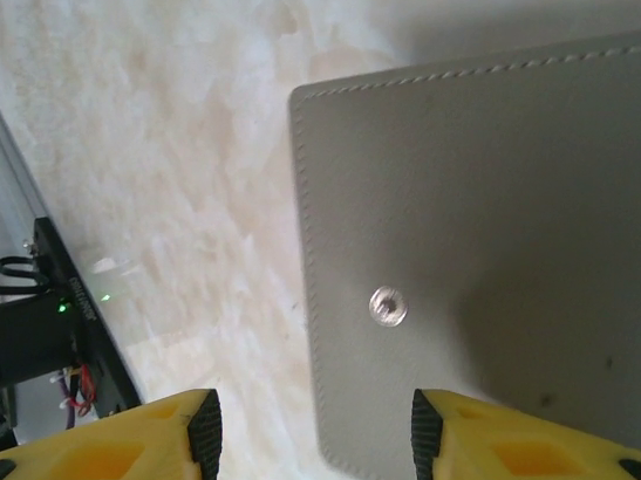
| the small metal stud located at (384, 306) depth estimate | 10.9 cm |
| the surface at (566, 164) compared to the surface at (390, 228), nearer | The surface at (566, 164) |
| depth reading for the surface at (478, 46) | 11.1 cm |
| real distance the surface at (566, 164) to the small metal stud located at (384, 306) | 5.0 cm |
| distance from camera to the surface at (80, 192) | 33.1 cm |
